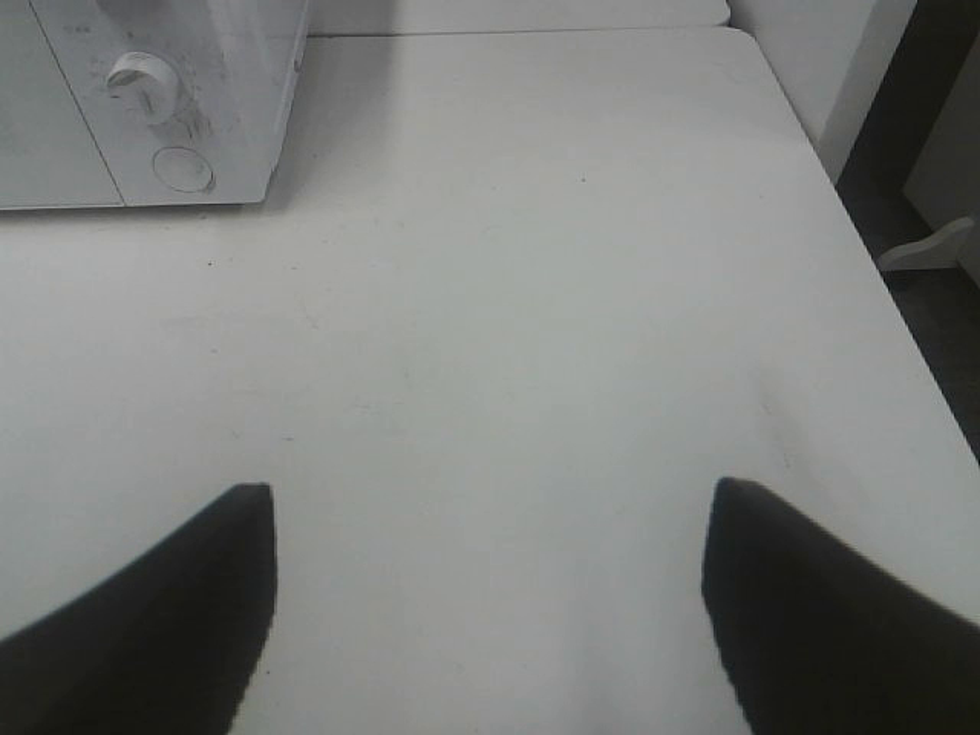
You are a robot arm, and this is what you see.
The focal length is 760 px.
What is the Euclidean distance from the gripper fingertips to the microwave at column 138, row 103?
40.5 centimetres
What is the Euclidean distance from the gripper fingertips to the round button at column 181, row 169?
44.2 centimetres
